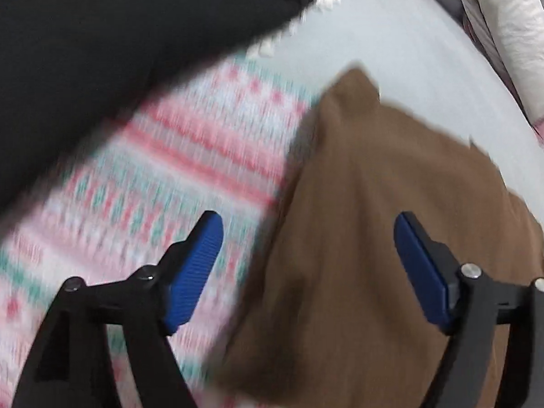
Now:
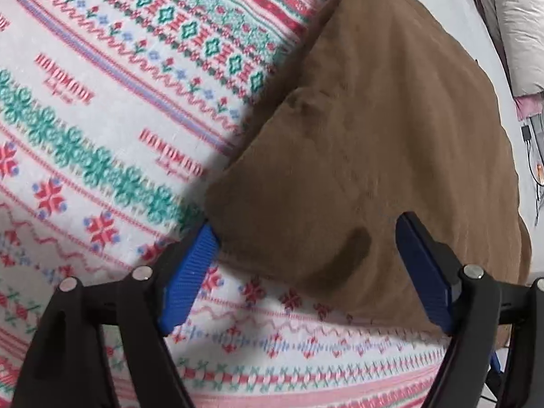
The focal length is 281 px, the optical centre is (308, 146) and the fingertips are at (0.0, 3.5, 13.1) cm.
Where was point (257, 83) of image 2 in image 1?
[241, 277]
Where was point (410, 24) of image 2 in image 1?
[386, 149]
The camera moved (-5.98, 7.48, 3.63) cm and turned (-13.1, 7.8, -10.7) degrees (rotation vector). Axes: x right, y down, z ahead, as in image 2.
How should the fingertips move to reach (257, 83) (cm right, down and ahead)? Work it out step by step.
Match in image 1: (241, 277)
Lens distortion: too large to triangulate
Depth by eye ≈ 16.7 cm
Right of the camera = (x − centre x) × depth ÷ focal length = (257 − 308) × 16.7 ÷ 281 = -3.0 cm
Down from the camera = (y − centre y) × depth ÷ focal length = (83 − 146) × 16.7 ÷ 281 = -3.7 cm
From the fingertips = (right, down, depth) − fingertips = (-3.0, -3.7, 16.7) − (0.0, 3.5, 13.1) = (-3.0, -7.2, 3.6) cm
Between the fingers? no
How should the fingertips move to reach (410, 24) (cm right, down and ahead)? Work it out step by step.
Match in image 1: (386, 149)
Lens distortion: too large to triangulate
Depth by eye ≈ 22.8 cm
Right of the camera ≈ 9.4 cm
Down from the camera ≈ -11.1 cm
From the fingertips = (right, down, depth) − fingertips = (9.4, -11.1, 22.8) − (0.0, 3.5, 13.1) = (9.4, -14.6, 9.7) cm
Between the fingers? no
